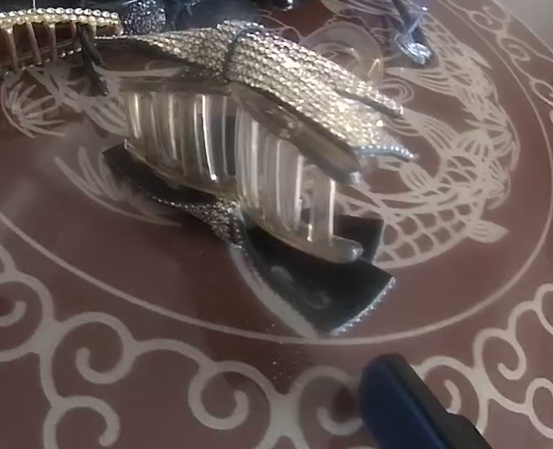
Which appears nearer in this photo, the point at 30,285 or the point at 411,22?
the point at 30,285

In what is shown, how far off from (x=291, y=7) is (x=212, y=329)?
0.135m

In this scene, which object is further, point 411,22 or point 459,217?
point 411,22

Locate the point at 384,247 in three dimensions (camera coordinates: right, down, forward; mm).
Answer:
(32, 7, 150)

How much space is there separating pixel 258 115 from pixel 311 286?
0.121ft

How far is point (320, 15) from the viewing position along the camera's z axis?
0.706 feet

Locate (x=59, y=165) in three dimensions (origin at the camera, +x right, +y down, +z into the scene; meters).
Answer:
(-0.063, -0.018, 0.141)

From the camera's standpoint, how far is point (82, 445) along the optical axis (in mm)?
101

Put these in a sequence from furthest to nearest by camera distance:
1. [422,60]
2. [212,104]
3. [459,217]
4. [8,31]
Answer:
[422,60], [459,217], [8,31], [212,104]

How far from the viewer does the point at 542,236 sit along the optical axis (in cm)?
16.9

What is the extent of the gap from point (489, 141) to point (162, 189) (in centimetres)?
12.9

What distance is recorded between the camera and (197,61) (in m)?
0.110

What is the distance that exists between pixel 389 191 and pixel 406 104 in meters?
0.046

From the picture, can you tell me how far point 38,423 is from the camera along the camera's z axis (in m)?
0.100

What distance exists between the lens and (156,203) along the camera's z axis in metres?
0.141

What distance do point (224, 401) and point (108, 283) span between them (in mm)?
42

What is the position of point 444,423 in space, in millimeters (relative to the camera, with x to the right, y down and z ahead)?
(33, 36, 88)

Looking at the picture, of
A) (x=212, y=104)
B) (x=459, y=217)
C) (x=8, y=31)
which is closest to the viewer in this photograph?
(x=212, y=104)

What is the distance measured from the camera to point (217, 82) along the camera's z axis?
0.109 meters

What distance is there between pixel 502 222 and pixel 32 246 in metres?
0.149

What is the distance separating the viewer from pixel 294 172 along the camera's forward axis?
101mm

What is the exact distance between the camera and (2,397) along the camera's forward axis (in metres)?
0.101

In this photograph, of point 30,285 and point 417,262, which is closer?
point 30,285
